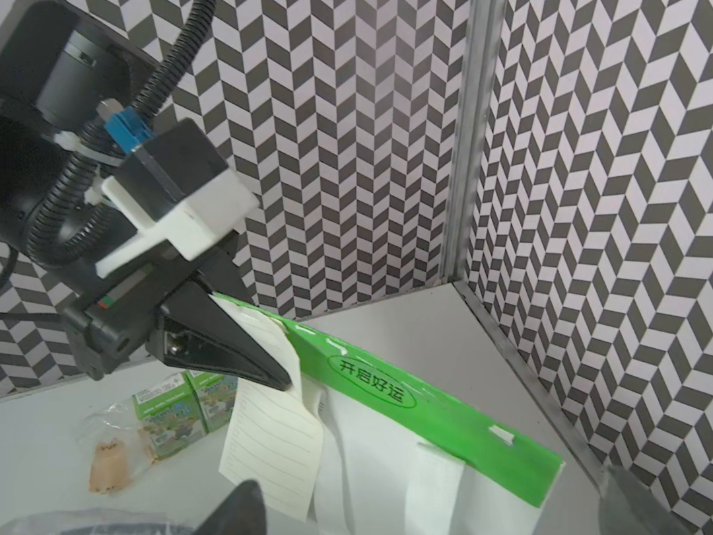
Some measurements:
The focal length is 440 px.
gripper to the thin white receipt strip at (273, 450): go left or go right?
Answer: left
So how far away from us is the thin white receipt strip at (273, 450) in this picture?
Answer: around 26.5 cm
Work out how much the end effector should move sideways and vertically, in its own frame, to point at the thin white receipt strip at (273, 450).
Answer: 8.0 cm to the left / 13.5 cm down
